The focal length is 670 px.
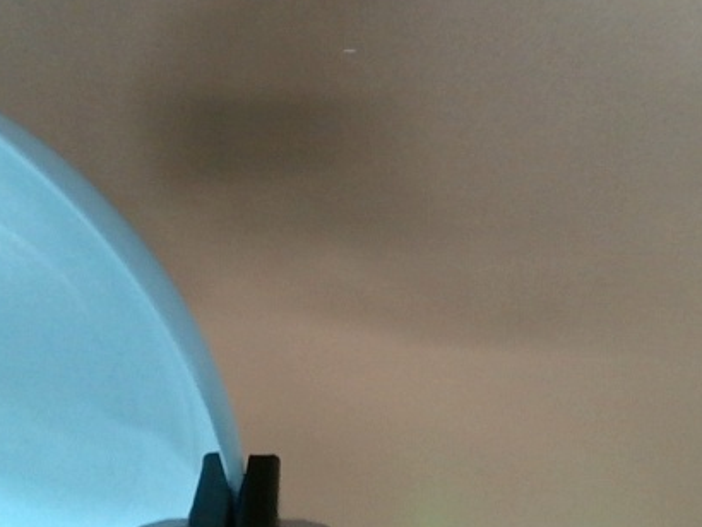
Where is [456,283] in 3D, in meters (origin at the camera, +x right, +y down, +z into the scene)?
(0.051, 0.009, 0.332)

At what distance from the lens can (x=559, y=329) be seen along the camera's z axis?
34.2 cm

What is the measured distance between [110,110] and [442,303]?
0.19 metres

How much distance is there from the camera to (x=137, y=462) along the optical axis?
0.603 feet

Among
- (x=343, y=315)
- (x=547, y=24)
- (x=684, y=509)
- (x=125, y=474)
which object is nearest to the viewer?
(x=125, y=474)

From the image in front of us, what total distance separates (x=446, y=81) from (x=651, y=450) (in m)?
0.25

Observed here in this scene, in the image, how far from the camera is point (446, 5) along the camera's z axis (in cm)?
24.8

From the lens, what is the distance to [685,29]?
0.808 feet

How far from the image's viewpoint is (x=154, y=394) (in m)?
0.17

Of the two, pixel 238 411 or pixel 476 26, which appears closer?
pixel 476 26

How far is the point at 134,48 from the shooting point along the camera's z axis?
27.5 centimetres

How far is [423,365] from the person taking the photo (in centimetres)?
37.3

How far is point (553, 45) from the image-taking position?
0.25m

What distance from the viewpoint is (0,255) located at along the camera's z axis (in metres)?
0.16

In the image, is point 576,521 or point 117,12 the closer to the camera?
point 117,12

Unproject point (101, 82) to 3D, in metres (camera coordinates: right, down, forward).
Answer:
(-0.113, -0.082, 0.287)

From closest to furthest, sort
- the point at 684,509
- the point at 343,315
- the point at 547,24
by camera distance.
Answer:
1. the point at 547,24
2. the point at 343,315
3. the point at 684,509

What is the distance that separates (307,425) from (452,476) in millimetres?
98

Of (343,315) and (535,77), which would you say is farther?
(343,315)

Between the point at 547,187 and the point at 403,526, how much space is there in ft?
0.94

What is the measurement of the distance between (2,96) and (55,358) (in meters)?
0.18

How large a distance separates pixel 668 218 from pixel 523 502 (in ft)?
0.73

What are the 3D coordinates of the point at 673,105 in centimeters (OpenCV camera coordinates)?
(12.2, -6.0, 26.1)
